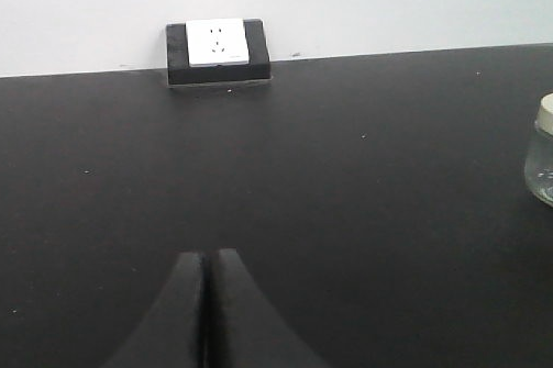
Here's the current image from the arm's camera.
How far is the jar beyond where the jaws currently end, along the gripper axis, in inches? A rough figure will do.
Around 11in
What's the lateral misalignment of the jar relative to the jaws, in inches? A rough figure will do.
Right: 11in
